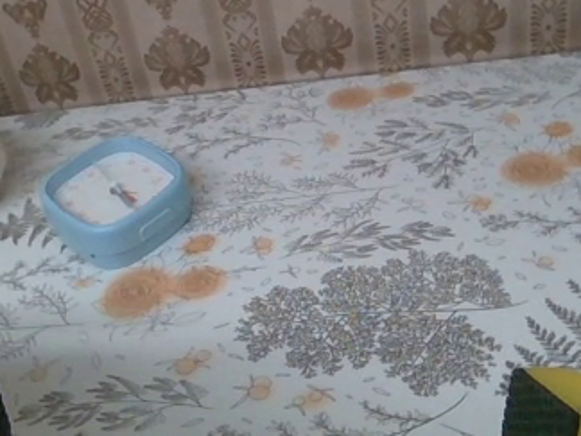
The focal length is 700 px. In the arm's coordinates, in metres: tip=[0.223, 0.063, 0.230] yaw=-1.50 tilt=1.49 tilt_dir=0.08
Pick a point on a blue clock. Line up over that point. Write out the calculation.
Blue clock: pixel (113, 201)
Going straight down, the gripper lands: below the image
Error right in the image: about -0.133 m
Error up in the image: about 0.343 m
Image right, in the arm's axes = (cos(yaw), sin(yaw)) = (cos(-1.50), sin(-1.50)) = (0.071, -0.997)
Image up, in the arm's axes = (-sin(yaw), cos(yaw)) = (0.997, 0.071)
Move = error right * image right + error up * image up = -0.133 * (0.071, -0.997) + 0.343 * (0.997, 0.071) = (0.333, 0.157) m
Target = tip + move = (0.223, 0.063) + (0.333, 0.157) = (0.556, 0.220) m
Distance to move = sqrt(0.333^2 + 0.157^2) = 0.368 m
Lined up before moving (within 0.02 m)? 0.368 >= 0.02, so no
